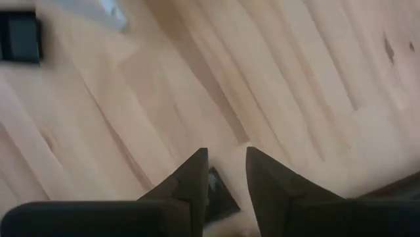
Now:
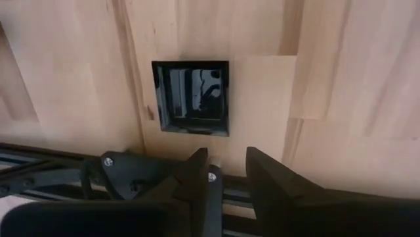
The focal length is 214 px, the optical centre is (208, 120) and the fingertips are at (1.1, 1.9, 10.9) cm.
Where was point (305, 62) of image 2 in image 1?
[257, 140]
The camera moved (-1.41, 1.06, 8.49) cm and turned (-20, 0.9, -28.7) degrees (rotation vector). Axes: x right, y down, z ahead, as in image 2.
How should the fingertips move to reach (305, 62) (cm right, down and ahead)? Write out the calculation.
In image 1: (257, 140)
Lens distortion: small
Without the rotation = (257, 140) rotated by (20, -0.9, 28.7) degrees = (257, 88)
Parallax in x = 257 − 305 = -48 px
Pixels from centre = 257 − 208 = 49 px
Depth = (focal length × move right − pixels from centre × move ahead) ÷ parallax = (214 × (-1.41) − 49 × 8.49) ÷ (-48) = (-301.74 − 416.01) ÷ (-48) = -717.75 ÷ (-48) = 15.0 cm
Right of the camera = (x − centre x) × depth ÷ focal length = (305 − 208) × 15.0 ÷ 214 = 6.8 cm
Down from the camera = (y − centre y) × depth ÷ focal length = (62 − 120) × 15.0 ÷ 214 = -4.1 cm
From the fingertips = (right, down, depth) − fingertips = (6.8, -4.1, 15.0) − (1.1, 1.9, 10.9) = (5.7, -6.0, 4.1) cm
Between the fingers? no
